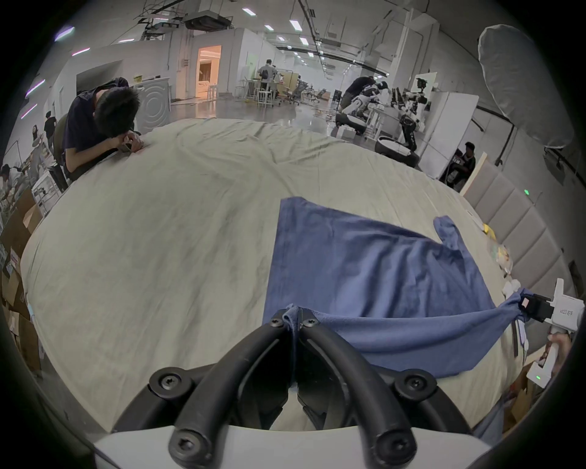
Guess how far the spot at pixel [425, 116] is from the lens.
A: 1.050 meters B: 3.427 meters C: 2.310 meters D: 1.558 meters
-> C: 2.310 meters
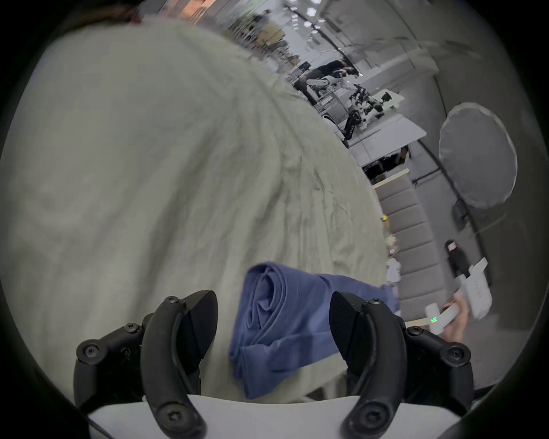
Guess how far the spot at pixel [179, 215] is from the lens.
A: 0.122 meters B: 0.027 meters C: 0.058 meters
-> A: 0.122 meters
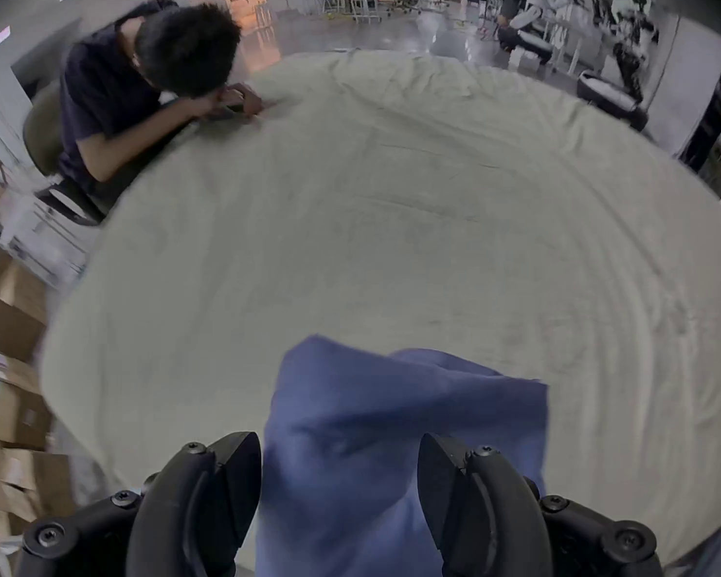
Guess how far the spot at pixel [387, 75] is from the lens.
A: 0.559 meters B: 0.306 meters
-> A: 0.559 meters
